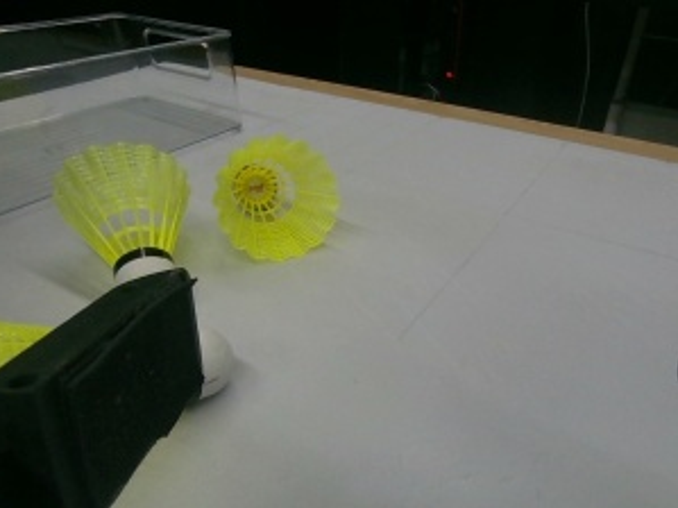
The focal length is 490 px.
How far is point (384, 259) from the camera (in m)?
0.27
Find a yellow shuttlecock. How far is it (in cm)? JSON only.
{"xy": [277, 191], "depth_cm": 26.8}
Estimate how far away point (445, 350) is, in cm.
21.0
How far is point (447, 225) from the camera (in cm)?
29.5
